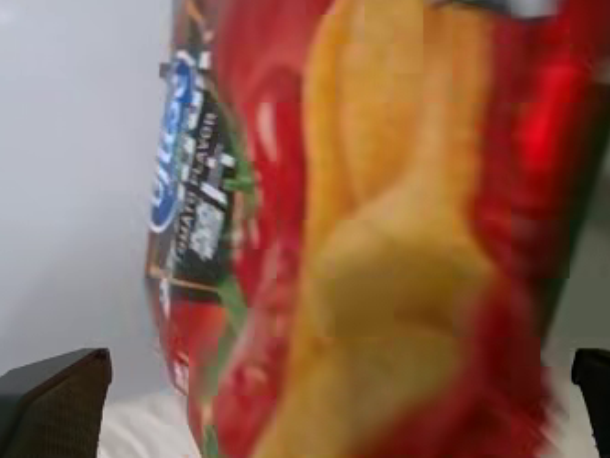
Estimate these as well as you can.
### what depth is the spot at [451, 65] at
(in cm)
9 centimetres

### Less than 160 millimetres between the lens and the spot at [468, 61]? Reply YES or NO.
YES

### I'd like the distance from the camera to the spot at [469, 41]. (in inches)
4 inches

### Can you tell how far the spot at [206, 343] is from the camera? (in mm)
181 millimetres

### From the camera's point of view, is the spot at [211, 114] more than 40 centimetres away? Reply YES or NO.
NO

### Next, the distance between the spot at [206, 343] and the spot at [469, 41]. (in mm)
114 millimetres

